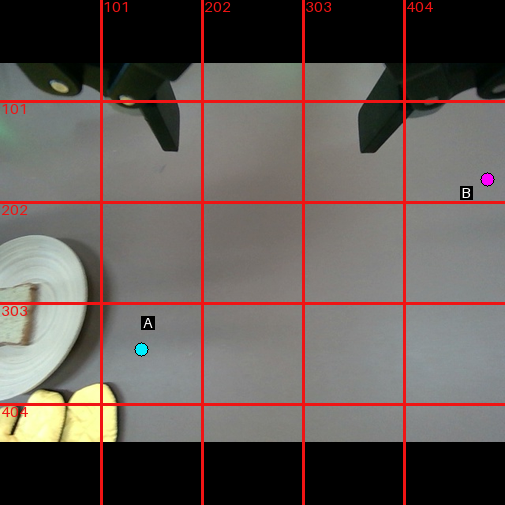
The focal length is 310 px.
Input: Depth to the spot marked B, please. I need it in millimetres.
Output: 496 mm
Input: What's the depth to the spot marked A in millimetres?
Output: 532 mm
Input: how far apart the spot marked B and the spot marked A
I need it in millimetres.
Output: 647 mm
